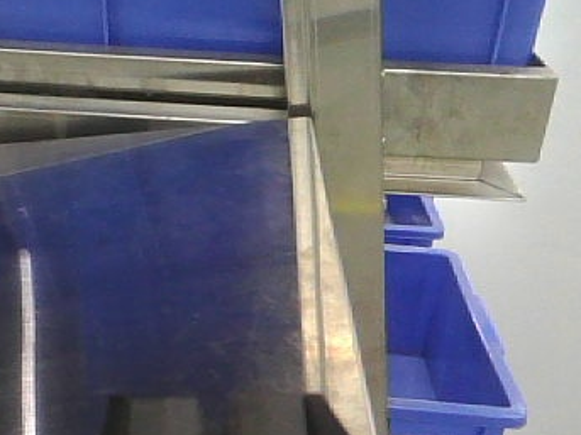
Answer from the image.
[request] Estimate depth: the matching steel post seen at <334, 19>. Tell me briefly.
[reply] 0.540 metres, roughly.
[request] In this image, which is closer: the point at <514, 51> or the point at <105, 379>? Answer in a sentence.
[reply] That's the point at <105, 379>.
[request] what is the distance from camera to the point at <307, 307> minus the distance to the point at <270, 432>
Tell me briefly.
[reply] Approximately 0.257 metres.
[request] How far away from the viewer does the point at <105, 87> sit? Tell me briefly.
[reply] About 0.605 metres.
[request] What's the z-distance of the point at <558, 288> from the camera? Answer in a sentence.
[reply] It's about 1.871 metres away.
